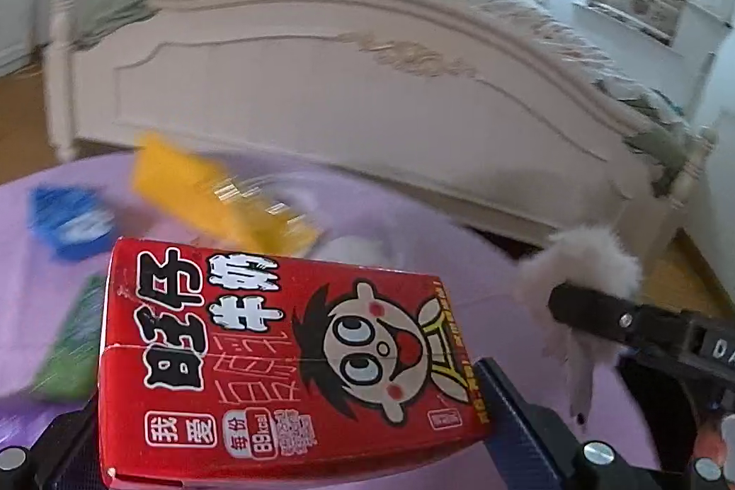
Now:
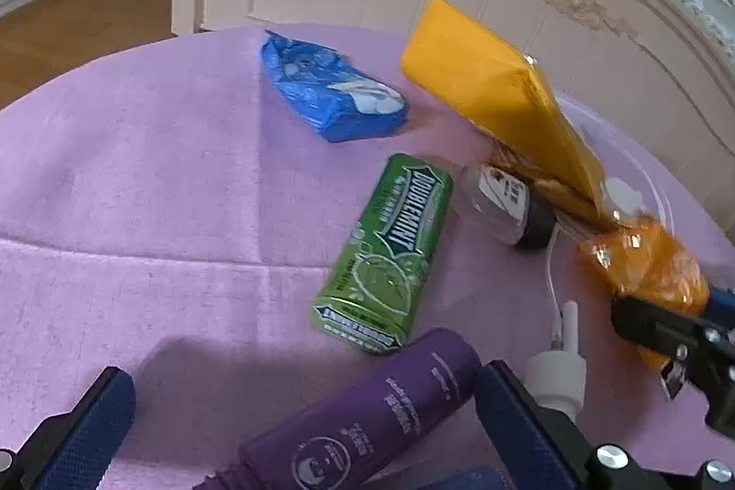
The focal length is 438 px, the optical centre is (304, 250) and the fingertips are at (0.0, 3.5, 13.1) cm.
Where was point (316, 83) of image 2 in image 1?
[52, 225]
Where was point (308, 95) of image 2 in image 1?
[42, 237]
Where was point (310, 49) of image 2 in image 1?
[64, 192]
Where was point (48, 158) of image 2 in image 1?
out of view
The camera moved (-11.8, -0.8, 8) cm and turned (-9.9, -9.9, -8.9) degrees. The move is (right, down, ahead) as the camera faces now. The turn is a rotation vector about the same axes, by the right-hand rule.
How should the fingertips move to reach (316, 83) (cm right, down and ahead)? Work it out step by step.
Same point in image 1: (52, 225)
Lens distortion: too large to triangulate
Depth by eye ≈ 19.2 cm
Right of the camera ≈ 0.5 cm
Down from the camera ≈ -7.7 cm
Offset = (right, down, depth) − fingertips = (0.5, -7.7, 19.2) − (0.0, 3.5, 13.1) = (0.5, -11.2, 6.1) cm
Between the fingers? no
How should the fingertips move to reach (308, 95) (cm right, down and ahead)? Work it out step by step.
Same point in image 1: (42, 237)
Lens distortion: too large to triangulate
Depth by eye ≈ 19.1 cm
Right of the camera ≈ 0.2 cm
Down from the camera ≈ -7.1 cm
Offset = (right, down, depth) − fingertips = (0.2, -7.1, 19.1) − (0.0, 3.5, 13.1) = (0.2, -10.6, 6.0) cm
Between the fingers? no
